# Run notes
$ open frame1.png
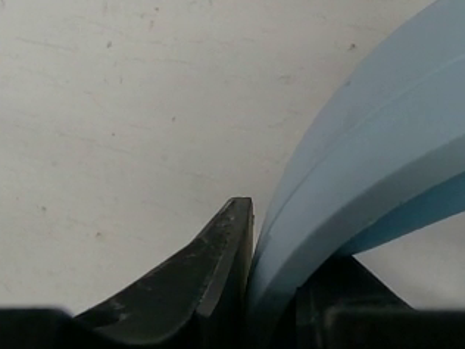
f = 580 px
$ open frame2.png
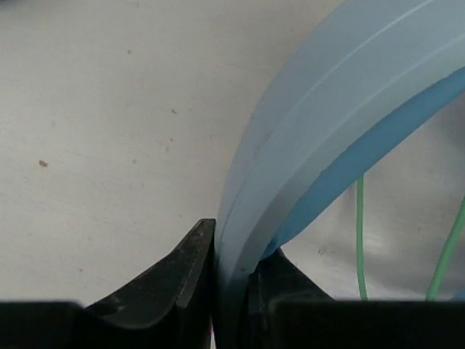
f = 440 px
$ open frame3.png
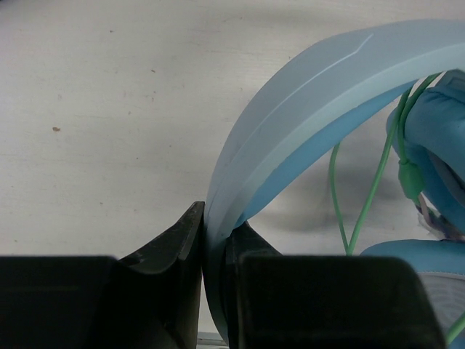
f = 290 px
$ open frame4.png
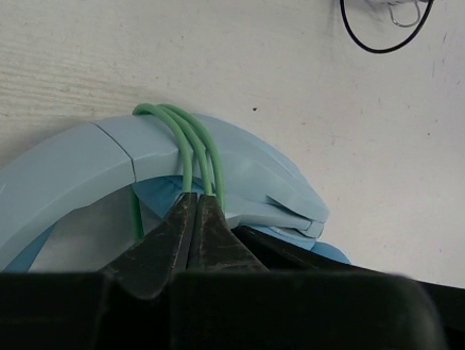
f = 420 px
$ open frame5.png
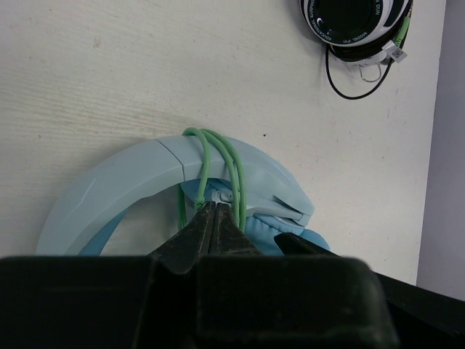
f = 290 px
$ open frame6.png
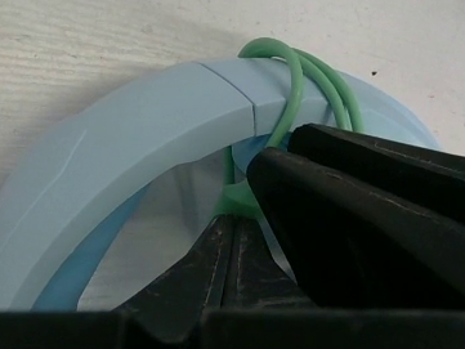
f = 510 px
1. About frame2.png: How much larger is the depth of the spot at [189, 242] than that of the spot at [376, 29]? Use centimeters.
2.6
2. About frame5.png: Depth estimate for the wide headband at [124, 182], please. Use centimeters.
13.6
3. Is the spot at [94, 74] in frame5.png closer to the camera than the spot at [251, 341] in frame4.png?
No
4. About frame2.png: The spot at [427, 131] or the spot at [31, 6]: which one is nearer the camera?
spot at [427, 131]
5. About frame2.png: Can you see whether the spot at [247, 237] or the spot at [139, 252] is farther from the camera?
spot at [139, 252]
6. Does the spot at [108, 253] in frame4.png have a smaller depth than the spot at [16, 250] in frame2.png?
Yes
